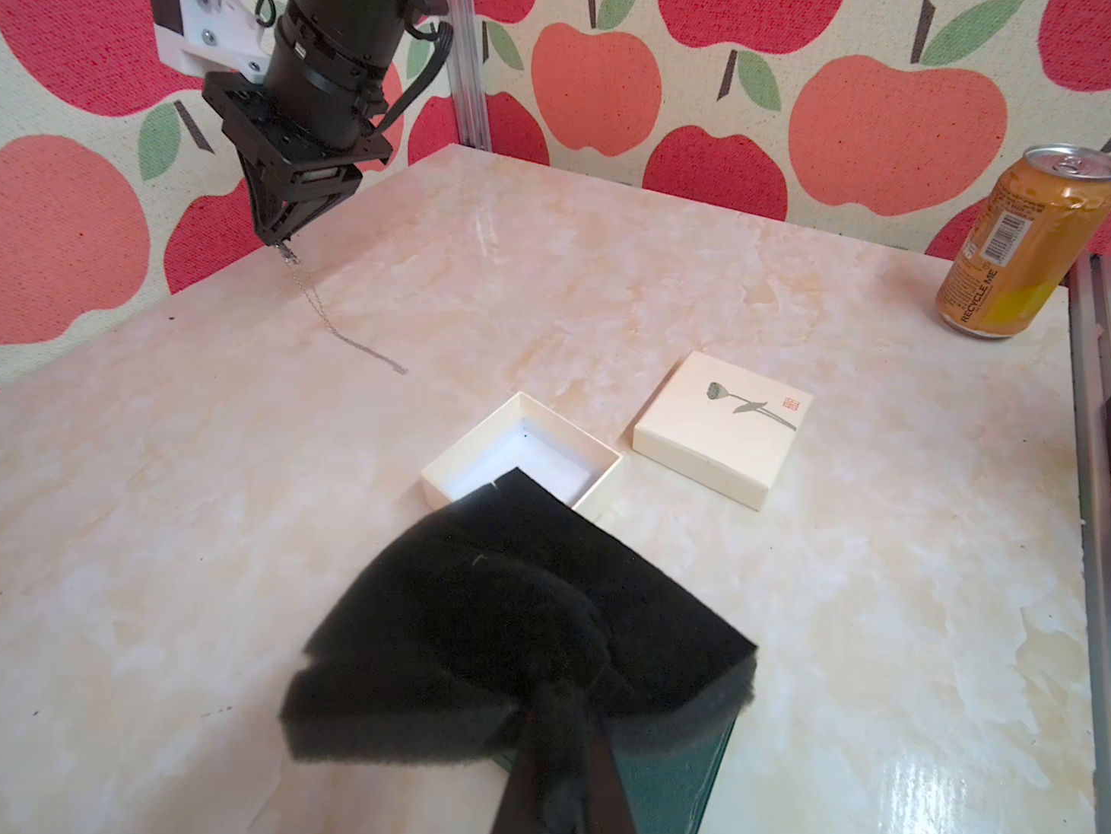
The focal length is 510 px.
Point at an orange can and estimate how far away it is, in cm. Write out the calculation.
Location: (1052, 197)
Endpoints: (985, 208), (1069, 267)
Apparent span = sqrt((1069 - 985)**2 + (267 - 208)**2) = 103 px
True span ~ 6.7 cm
Depth = focal length * true span / apparent span = 510 * 6.7 / 103 = 33.2 cm
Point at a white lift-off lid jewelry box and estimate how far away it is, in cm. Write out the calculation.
Location: (718, 425)
Endpoints: (658, 394), (787, 454)
Apparent span = sqrt((787 - 658)**2 + (454 - 394)**2) = 142 px
True span ~ 8.7 cm
Depth = focal length * true span / apparent span = 510 * 8.7 / 142 = 31.2 cm
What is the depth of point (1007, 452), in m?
0.33
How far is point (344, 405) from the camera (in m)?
0.38
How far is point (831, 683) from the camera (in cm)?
24.3
